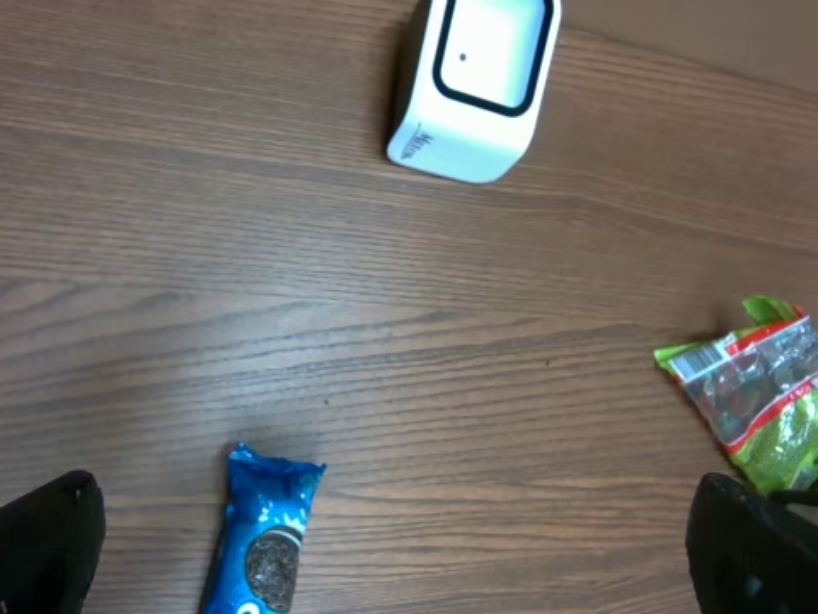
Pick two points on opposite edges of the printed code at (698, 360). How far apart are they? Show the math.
Real span ≈ 3.5 cm
Endpoints: (678, 371), (720, 350)
Apparent span = √((720 - 678)² + (371 - 350)²) = 47 px
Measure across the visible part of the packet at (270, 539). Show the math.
Real span ≈ 4.4 cm
Endpoints: (224, 528), (300, 547)
Apparent span = √((300 - 224)² + (547 - 528)²) = 78 px
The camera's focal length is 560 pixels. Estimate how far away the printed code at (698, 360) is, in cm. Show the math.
Distance from the camera = focal length × real span / apparent span = 560 × 3.5 / 47 = 41.7 cm
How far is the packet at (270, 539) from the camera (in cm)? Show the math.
Distance from the camera = focal length × real span / apparent span = 560 × 4.4 / 78 = 31.6 cm
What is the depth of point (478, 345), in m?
0.402
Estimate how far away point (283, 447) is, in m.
0.346
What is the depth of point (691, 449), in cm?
45.4
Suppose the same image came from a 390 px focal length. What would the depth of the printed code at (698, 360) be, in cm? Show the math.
Distance from the camera = focal length × real span / apparent span = 390 × 3.5 / 47 = 29.0 cm
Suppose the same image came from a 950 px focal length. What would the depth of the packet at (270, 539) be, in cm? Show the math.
Distance from the camera = focal length × real span / apparent span = 950 × 4.4 / 78 = 53.6 cm
